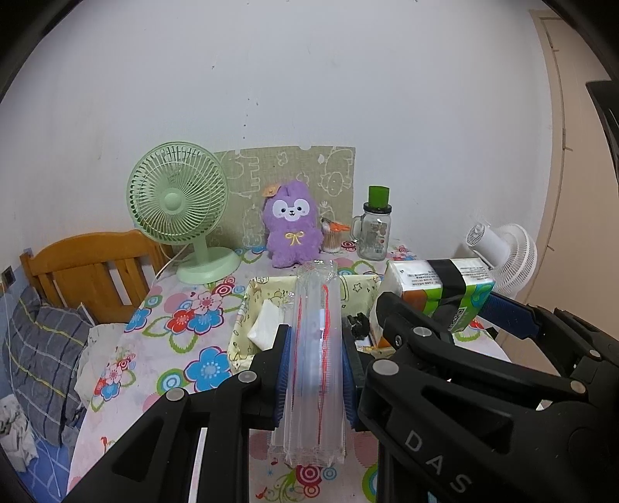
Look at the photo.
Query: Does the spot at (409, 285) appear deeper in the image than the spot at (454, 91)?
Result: no
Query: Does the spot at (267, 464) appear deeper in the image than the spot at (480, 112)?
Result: no
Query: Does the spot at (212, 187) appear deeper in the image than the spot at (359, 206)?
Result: no
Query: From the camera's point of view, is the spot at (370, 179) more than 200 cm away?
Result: no
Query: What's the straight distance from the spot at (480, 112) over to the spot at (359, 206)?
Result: about 60.9 cm
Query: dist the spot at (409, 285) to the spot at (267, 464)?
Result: about 24.5 cm
